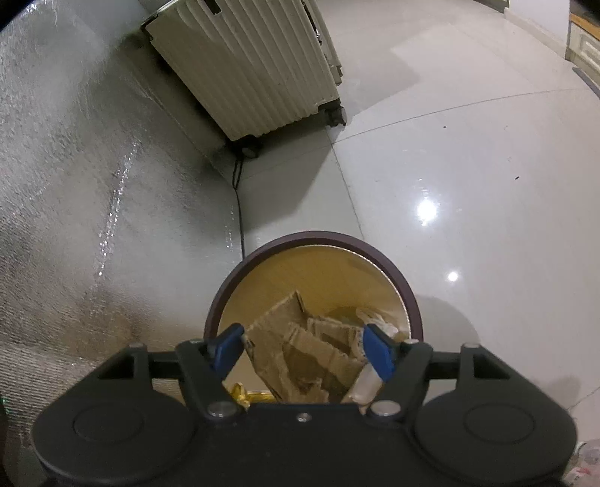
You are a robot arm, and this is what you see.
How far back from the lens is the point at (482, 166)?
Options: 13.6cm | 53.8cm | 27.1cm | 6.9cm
53.8cm
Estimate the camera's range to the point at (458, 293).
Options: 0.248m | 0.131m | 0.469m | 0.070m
0.469m
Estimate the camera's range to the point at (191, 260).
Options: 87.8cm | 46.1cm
46.1cm
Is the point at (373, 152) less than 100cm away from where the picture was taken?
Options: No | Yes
Yes
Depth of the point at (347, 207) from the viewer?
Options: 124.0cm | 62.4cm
62.4cm
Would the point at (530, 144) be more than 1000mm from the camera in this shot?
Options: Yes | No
No
